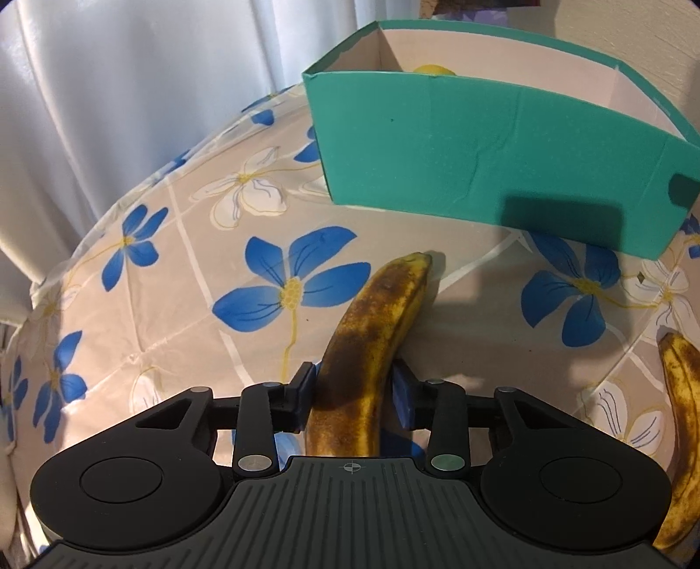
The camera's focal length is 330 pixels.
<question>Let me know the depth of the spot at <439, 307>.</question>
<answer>Around 19.4 centimetres</answer>
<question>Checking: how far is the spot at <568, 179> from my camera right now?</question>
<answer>Around 16.8 centimetres</answer>
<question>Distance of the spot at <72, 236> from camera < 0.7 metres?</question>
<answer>Yes</answer>
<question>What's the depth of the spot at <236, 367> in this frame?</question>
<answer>Around 19.1 centimetres</answer>
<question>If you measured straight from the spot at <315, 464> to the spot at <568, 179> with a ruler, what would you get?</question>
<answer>Around 21.1 centimetres</answer>
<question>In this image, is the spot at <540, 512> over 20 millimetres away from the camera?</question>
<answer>Yes</answer>
